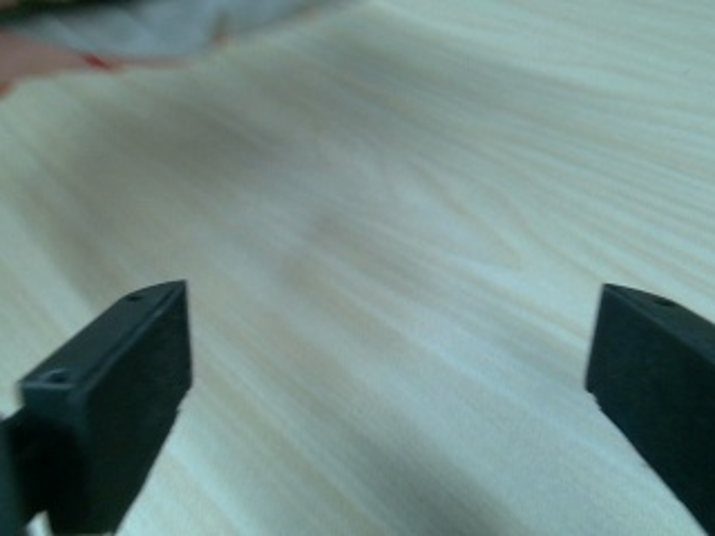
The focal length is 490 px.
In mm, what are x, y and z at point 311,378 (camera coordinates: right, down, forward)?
(-16, 38, 166)

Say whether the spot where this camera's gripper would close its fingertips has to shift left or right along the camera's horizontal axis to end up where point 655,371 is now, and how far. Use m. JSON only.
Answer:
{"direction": "right", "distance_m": 0.044}

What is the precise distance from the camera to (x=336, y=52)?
27.4 centimetres

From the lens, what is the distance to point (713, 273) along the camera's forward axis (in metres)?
0.180

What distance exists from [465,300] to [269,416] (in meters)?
0.081

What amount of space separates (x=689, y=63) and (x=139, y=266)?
281mm

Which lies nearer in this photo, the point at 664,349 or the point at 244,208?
the point at 664,349

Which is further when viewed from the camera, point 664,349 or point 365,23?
point 365,23

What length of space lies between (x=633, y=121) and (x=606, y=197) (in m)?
0.052

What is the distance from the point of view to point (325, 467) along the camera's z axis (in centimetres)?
15.0

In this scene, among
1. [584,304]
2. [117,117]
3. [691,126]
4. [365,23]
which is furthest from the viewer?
[365,23]

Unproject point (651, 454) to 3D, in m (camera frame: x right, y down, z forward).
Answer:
(0.050, 0.032, 0.083)

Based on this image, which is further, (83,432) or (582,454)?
(582,454)

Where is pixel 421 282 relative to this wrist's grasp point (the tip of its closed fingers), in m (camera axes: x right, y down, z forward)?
(0.019, -0.001, 0.073)

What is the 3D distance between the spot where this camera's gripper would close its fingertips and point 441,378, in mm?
64

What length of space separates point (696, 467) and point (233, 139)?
0.220 m

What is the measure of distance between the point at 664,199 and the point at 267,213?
0.540 feet

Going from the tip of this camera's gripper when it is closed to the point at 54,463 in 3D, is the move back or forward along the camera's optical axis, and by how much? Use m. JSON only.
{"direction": "back", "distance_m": 0.051}

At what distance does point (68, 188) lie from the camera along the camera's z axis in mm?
227

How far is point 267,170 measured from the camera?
224 mm

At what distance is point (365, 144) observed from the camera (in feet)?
0.756

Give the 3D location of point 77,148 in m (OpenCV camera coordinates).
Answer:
(-0.144, -0.062, 0.244)

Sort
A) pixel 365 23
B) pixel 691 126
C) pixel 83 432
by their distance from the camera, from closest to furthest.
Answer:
pixel 83 432, pixel 691 126, pixel 365 23

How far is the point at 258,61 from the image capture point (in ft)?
0.901

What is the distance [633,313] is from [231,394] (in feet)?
0.412

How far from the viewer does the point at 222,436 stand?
157mm

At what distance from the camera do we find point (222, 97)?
25.9 cm
